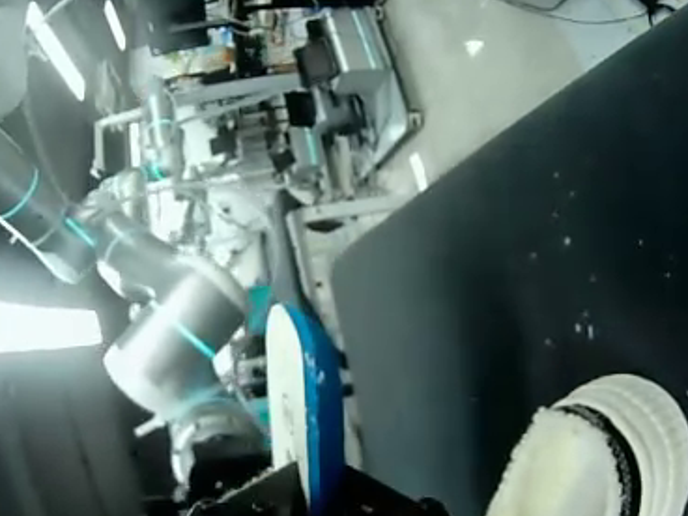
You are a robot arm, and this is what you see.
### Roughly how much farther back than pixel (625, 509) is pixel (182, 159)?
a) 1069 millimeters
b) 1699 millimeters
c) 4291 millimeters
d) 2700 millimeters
b)

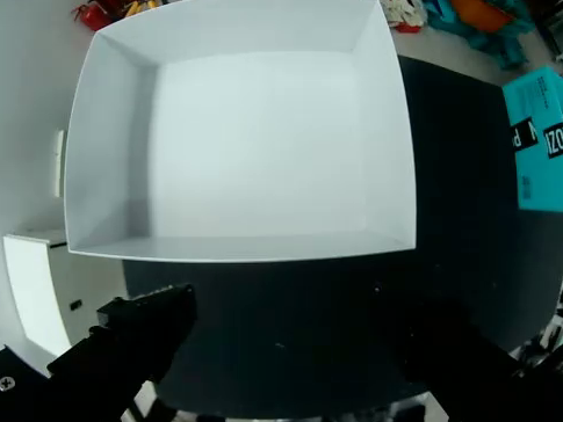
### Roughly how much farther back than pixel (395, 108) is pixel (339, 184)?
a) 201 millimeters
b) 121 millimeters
b)

